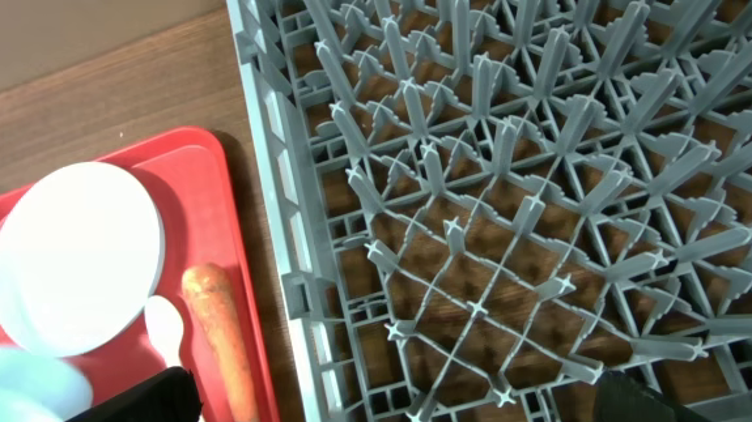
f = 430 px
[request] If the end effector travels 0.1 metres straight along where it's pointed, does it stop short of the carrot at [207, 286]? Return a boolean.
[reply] True
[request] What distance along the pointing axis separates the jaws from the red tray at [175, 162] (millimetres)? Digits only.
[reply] 334
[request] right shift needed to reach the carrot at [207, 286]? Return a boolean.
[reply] False
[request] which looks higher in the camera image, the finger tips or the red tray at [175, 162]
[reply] The red tray at [175, 162]
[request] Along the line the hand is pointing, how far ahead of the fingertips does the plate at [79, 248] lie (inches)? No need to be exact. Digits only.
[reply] 12
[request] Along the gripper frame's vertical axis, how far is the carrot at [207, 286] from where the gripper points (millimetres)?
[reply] down: 111
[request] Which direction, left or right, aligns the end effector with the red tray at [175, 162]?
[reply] left
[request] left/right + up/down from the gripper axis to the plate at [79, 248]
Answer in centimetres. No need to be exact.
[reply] left: 31, down: 11
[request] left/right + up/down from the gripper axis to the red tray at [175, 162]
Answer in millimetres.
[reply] left: 217, down: 37
